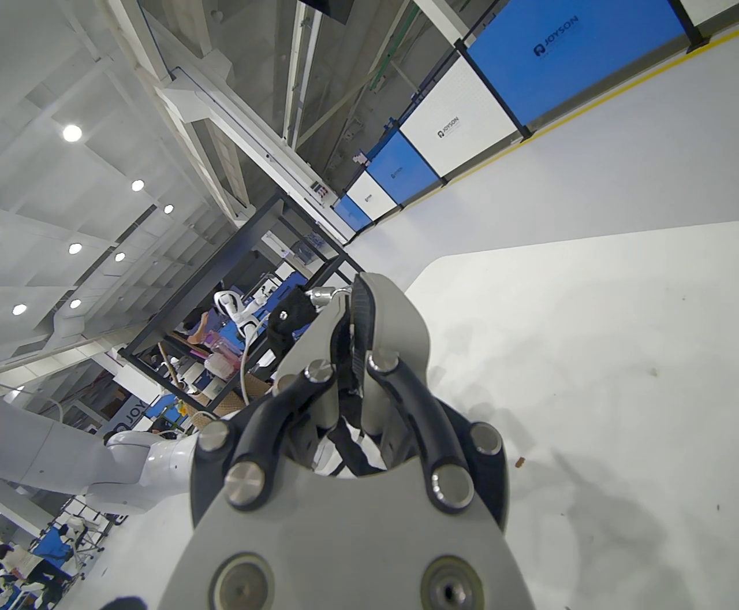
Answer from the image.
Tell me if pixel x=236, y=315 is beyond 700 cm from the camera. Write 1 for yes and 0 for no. 0
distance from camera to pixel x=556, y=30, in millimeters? Roughly 2299 mm.
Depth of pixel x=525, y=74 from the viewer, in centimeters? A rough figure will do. Roughly 279 cm.
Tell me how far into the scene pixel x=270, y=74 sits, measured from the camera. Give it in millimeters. Roughly 4902 mm.
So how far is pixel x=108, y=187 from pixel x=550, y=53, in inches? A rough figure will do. Roughly 241 in.
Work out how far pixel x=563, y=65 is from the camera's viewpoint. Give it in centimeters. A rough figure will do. Roughly 250 cm.
